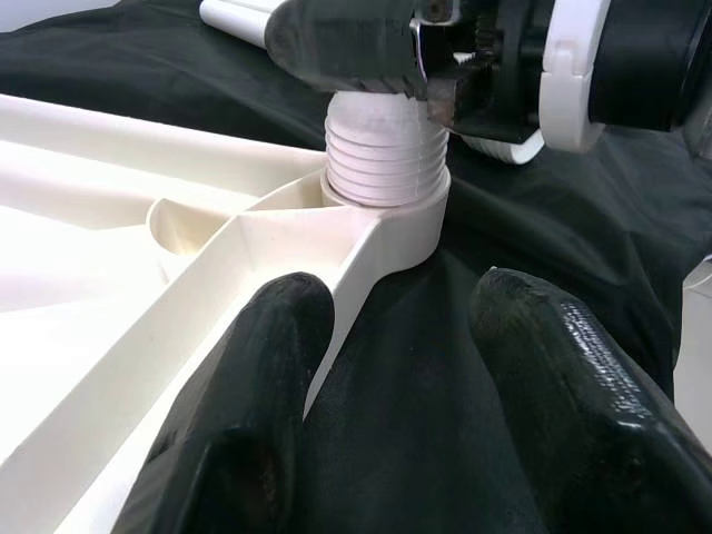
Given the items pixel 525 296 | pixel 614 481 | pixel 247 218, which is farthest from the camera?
pixel 247 218

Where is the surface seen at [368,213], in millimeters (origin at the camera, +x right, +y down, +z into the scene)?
(4, -22, 192)

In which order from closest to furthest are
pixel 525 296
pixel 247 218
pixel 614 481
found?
pixel 614 481, pixel 525 296, pixel 247 218

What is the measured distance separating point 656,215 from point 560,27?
0.170 metres

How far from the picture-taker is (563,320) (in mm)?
70

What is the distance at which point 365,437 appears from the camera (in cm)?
16.1

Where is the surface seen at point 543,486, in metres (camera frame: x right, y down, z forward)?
(0.028, 0.034, 0.069)

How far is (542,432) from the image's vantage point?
0.069 m

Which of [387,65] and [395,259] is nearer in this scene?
[387,65]

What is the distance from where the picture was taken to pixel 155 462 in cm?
5.9

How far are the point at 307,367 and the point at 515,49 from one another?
95mm

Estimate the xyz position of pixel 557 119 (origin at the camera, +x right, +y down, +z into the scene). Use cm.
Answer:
(5.3, -3.9, 12.0)

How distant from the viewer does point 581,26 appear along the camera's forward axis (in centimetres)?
10.7

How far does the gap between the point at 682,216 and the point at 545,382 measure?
8.88 inches

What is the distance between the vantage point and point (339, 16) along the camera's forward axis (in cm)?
13.1

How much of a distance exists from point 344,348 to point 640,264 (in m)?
0.144

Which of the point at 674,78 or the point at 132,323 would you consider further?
the point at 132,323

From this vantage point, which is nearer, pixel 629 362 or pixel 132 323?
pixel 629 362

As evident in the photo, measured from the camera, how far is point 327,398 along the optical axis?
17.1 cm

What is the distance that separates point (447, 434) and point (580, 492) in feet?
0.338

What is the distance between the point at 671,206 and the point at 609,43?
17.5cm

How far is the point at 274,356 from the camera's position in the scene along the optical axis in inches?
2.64

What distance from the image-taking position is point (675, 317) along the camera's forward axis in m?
0.195
